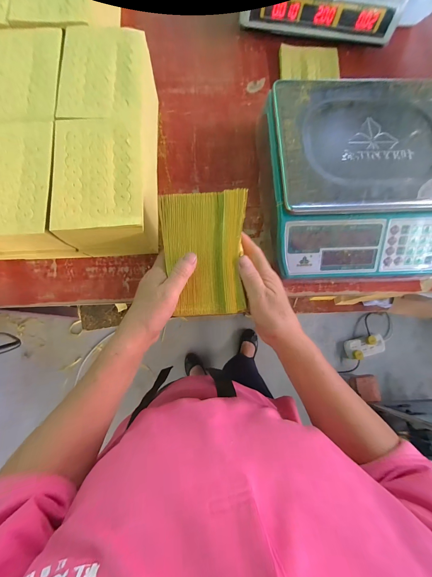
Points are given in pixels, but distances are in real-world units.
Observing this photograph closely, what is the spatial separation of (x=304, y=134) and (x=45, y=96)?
0.39 meters

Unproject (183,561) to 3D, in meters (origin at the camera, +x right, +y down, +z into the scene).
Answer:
(-0.018, 0.152, 0.136)

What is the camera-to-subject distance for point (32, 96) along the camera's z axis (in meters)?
0.35

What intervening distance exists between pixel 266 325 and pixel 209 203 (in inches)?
6.94

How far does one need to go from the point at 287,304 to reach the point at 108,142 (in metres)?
0.33

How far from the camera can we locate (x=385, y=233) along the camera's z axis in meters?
0.39

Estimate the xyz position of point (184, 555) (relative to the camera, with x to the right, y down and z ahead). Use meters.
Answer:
(-0.018, 0.151, 0.138)

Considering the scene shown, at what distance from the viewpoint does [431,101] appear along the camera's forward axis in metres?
0.39

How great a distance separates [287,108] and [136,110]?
0.23m

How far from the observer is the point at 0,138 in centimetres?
33.5

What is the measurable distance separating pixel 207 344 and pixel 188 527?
1.13 meters

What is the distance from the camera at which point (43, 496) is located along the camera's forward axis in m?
0.22

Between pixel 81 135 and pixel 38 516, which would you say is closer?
pixel 38 516

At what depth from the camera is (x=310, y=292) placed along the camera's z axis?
440mm

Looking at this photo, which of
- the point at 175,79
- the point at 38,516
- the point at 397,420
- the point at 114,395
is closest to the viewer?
the point at 38,516

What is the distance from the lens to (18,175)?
32.7 cm

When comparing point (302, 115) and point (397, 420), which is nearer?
point (302, 115)

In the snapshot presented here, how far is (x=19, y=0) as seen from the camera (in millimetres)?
368

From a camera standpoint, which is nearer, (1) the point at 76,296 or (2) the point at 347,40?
(1) the point at 76,296

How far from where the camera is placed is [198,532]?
5.84 inches

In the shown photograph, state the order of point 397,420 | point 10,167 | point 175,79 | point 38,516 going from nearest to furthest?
point 38,516 < point 10,167 < point 175,79 < point 397,420

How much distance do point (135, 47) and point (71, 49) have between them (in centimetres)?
9.3

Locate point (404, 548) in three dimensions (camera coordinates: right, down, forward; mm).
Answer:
(125, 171, 161)
